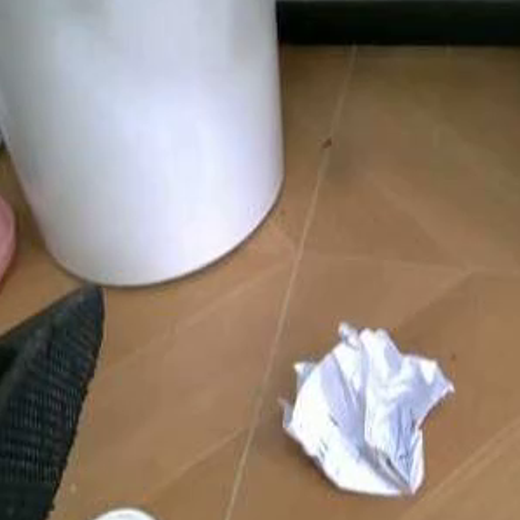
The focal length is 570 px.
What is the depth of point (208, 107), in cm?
60.9
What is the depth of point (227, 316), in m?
0.658
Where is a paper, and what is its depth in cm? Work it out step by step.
Position in the image: (362, 412)
Edge pixels: (295, 387), (423, 430)
Apparent span = √((423 − 295)² + (430 − 387)²) = 135 px
Actual span ≈ 11.5 cm
Depth = focal length × actual span ÷ apparent span = 570 × 11.5 ÷ 135 = 48.6 cm
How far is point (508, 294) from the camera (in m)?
0.626
